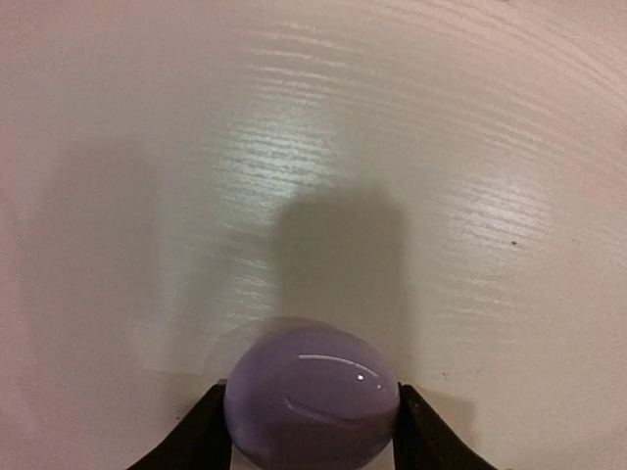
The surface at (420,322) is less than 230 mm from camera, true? yes
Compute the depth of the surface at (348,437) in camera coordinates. about 77 mm
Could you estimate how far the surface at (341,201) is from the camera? about 92 mm
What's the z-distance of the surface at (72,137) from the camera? about 90 mm
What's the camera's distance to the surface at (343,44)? about 89 mm
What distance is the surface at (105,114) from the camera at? about 90 mm
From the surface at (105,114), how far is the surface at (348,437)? about 121 mm
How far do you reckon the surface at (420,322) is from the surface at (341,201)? about 44 mm
